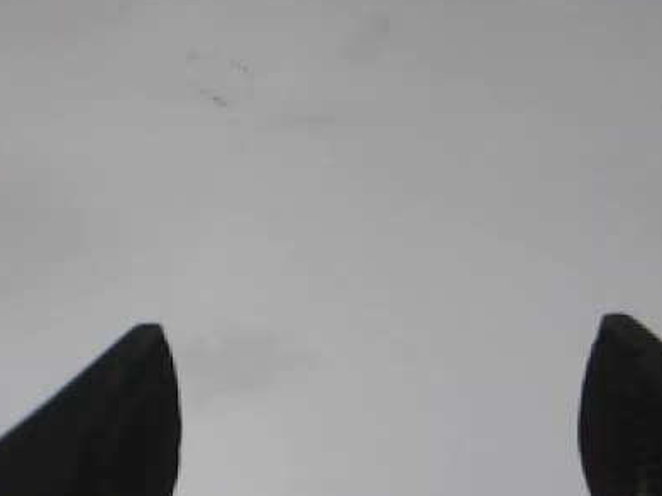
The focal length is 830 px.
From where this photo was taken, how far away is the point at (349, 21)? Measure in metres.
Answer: Somewhere near 0.498 metres.
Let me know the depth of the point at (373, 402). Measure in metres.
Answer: That's 0.350 metres.
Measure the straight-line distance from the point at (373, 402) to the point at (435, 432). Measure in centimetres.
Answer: Close to 2.9 centimetres.
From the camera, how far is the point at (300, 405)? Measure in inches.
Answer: Close to 13.8 inches.
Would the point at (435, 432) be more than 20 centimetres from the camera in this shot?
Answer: Yes
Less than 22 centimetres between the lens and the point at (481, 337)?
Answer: No
